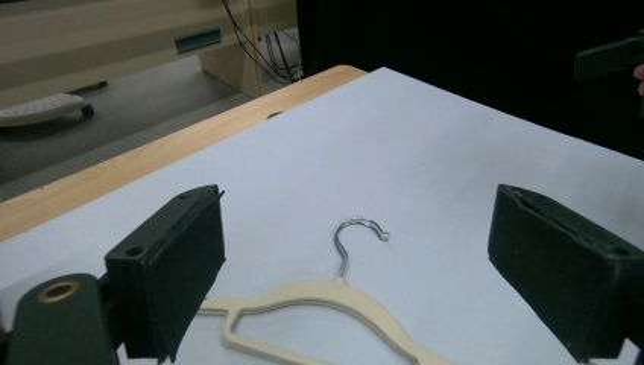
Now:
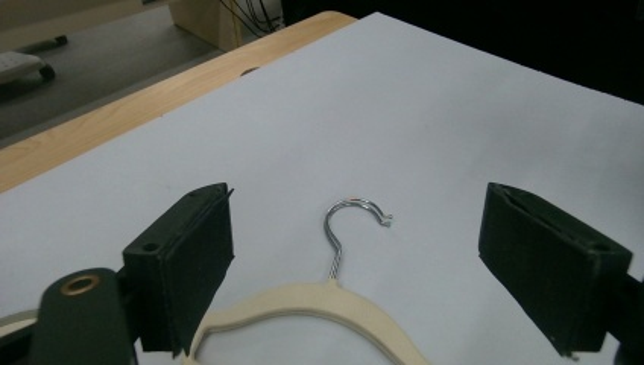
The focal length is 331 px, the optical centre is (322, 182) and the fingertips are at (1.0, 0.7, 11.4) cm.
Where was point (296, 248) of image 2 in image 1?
[311, 255]
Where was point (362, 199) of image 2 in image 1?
[364, 219]
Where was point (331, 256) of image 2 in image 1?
[339, 262]
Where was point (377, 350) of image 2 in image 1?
[375, 334]
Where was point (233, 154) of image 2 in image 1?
[258, 182]
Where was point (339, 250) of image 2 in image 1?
[345, 257]
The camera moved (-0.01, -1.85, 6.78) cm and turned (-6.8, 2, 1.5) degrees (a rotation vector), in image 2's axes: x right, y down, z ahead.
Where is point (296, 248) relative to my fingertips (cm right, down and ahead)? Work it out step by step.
In image 1: (311, 255)
Lens distortion: small
Without the rotation = (311, 255) rotated by (6.8, -2, -1.5) degrees = (301, 215)
Parallax in y = 215 - 248 = -33 px
Pixels from centre = 215 - 182 = 33 px
Depth = (focal length × move down - pixels from centre × move ahead) / parallax = (331 × (-1.85) - 33 × 6.78) / (-33) = (-612.35 - 223.74) / (-33) = -836.09 / (-33) = 25.3 cm
Right of the camera = (x - centre x) × depth / focal length = (296 - 322) × 25.3 / 331 = -2.0 cm
Down from the camera = (y - centre y) × depth / focal length = (248 - 182) × 25.3 / 331 = 5.0 cm
Offset = (right, down, depth) - fingertips = (-2.0, 5.0, 25.3) - (1.0, 0.7, 11.4) = (-3.0, 4.3, 13.9) cm
Would closing now pinch that exact spot? no
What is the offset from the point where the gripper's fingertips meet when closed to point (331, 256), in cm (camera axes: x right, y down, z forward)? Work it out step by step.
In image 1: (339, 262)
Lens distortion: small
Without the rotation = (339, 262) rotated by (6.8, -2, -1.5) degrees = (329, 221)
Parallax in y = 221 - 256 = -35 px
Pixels from centre = 221 - 182 = 39 px
Depth = (focal length × move down - pixels from centre × move ahead) / parallax = (331 × (-1.85) - 39 × 6.78) / (-35) = (-612.35 - 264.42) / (-35) = -876.77 / (-35) = 25.1 cm
Right of the camera = (x - centre x) × depth / focal length = (331 - 322) × 25.1 / 331 = 0.7 cm
Down from the camera = (y - centre y) × depth / focal length = (256 - 182) × 25.1 / 331 = 5.6 cm
Offset = (right, down, depth) - fingertips = (0.7, 5.6, 25.1) - (1.0, 0.7, 11.4) = (-0.3, 4.9, 13.7) cm
Would closing now pinch that exact spot? no
